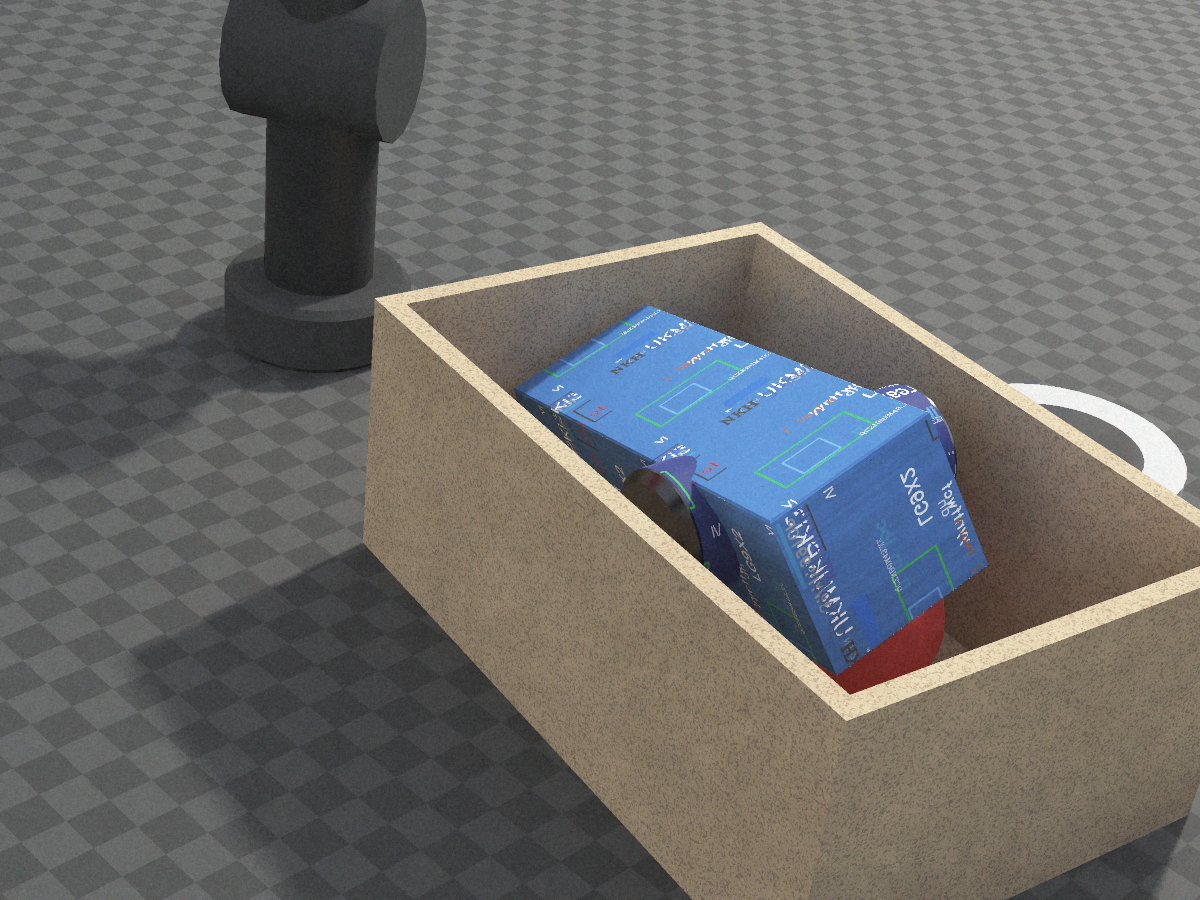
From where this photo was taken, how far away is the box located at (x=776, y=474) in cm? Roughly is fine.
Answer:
70
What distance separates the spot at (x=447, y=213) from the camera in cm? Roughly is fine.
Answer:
116
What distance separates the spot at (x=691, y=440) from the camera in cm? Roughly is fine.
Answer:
75
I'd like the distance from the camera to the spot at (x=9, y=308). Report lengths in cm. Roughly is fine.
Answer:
101
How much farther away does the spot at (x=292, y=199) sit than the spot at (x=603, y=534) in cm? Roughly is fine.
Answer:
27
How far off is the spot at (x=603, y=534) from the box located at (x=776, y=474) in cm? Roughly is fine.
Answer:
7
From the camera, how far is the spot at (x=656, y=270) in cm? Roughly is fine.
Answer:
87
